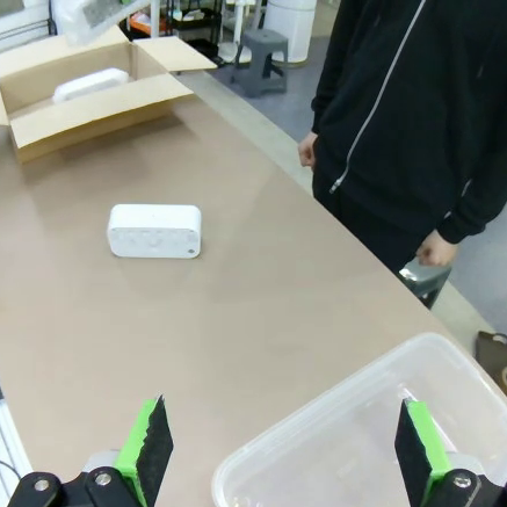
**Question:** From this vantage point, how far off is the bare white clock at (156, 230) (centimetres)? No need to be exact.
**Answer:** 58 centimetres

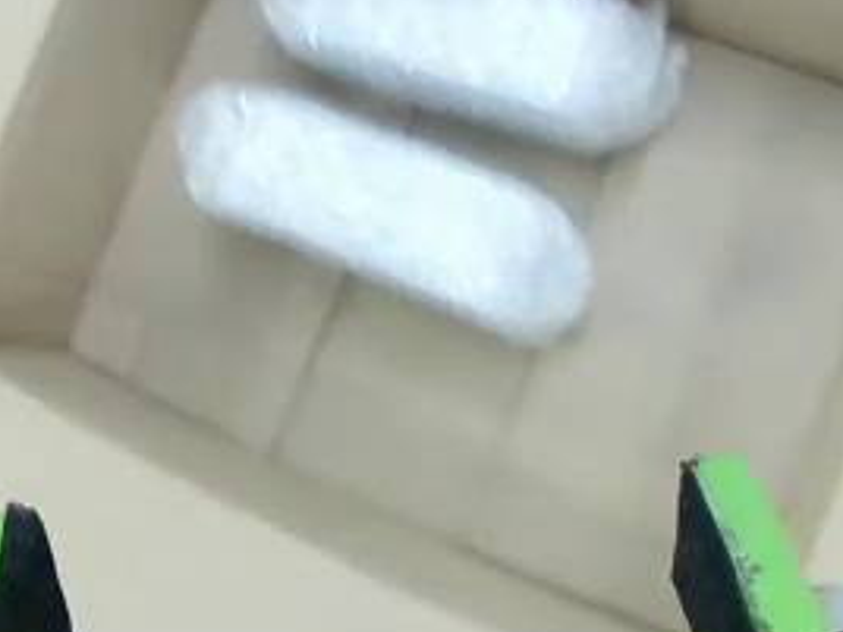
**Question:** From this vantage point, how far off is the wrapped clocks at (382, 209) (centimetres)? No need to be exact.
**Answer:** 44 centimetres

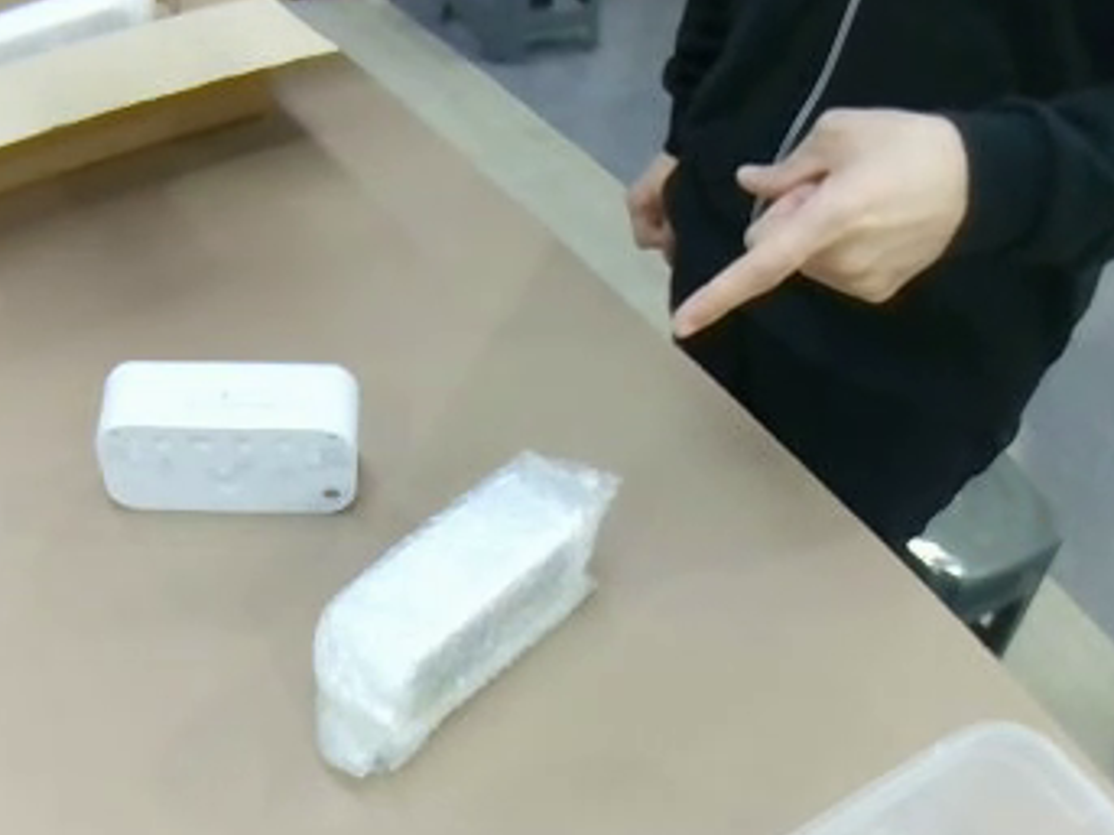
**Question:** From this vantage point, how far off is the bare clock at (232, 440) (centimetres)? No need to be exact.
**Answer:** 58 centimetres

